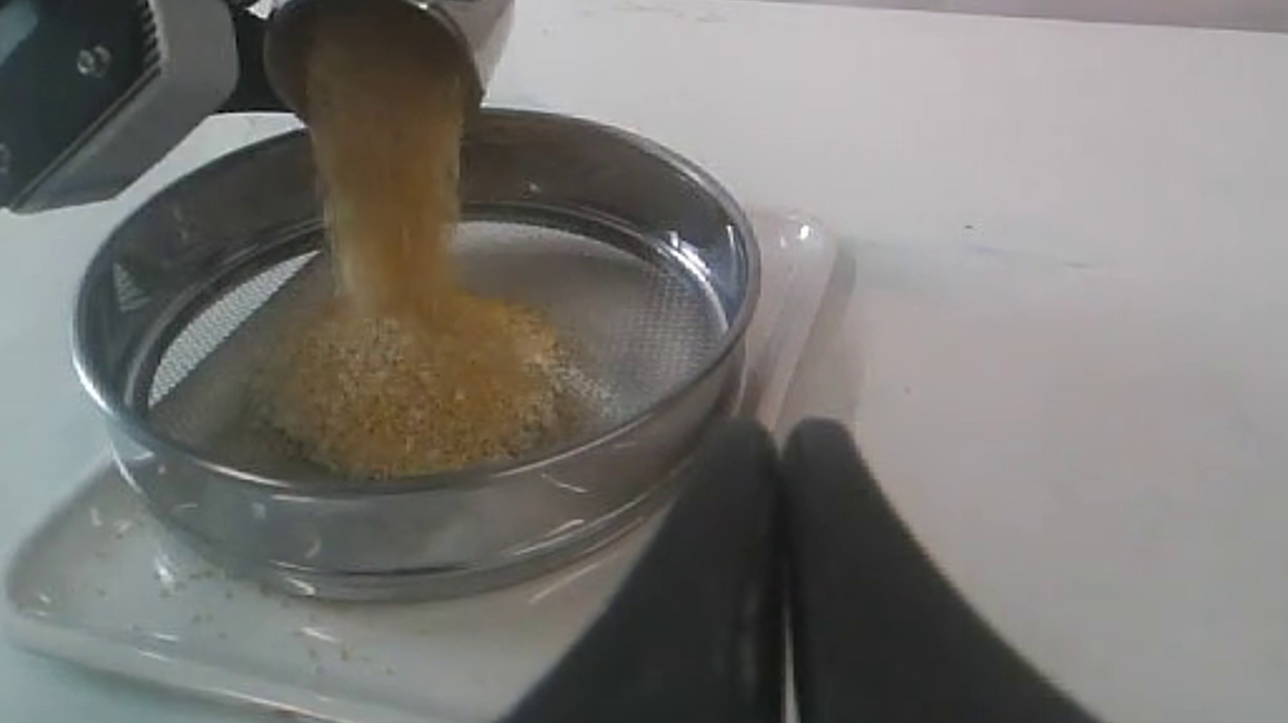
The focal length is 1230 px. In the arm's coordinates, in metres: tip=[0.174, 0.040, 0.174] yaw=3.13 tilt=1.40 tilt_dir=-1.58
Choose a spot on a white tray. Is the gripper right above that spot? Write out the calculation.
White tray: pixel (99, 591)
Where the gripper would land: below the image
Offset right in the image ≈ -0.175 m
Offset up in the image ≈ 0.152 m
Image right, in the arm's axes = (cos(yaw), sin(yaw)) = (cos(3.13), sin(3.13)) = (-1.000, 0.012)
Image up, in the arm's axes = (-sin(yaw), cos(yaw)) = (-0.012, -1.000)
Move = offset right × image right + offset up × image up = -0.175 × (-1.000, 0.012) + 0.152 × (-0.012, -1.000) = (0.173, -0.154) m
Goal = tip + move = (0.174, 0.040) + (0.173, -0.154) = (0.347, -0.114) m
Distance to move = √(0.173² + (-0.154)²) = 0.232 m
Lined up (within 0.02 m)? 0.232 ≥ 0.02, so no
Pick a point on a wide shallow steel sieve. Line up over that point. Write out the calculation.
Wide shallow steel sieve: pixel (596, 227)
Where the gripper would land: below the image
Offset right in the image ≈ -0.057 m
Offset up in the image ≈ 0.310 m
Image right, in the arm's axes = (cos(yaw), sin(yaw)) = (cos(3.13), sin(3.13)) = (-1.000, 0.012)
Image up, in the arm's axes = (-sin(yaw), cos(yaw)) = (-0.012, -1.000)
Move = offset right × image right + offset up × image up = -0.057 × (-1.000, 0.012) + 0.310 × (-0.012, -1.000) = (0.053, -0.311) m
Goal = tip + move = (0.174, 0.040) + (0.053, -0.311) = (0.227, -0.271) m
Distance to move = √(0.053² + (-0.311)²) = 0.315 m
Already lined up (within 0.02 m)? 0.315 ≥ 0.02, so no
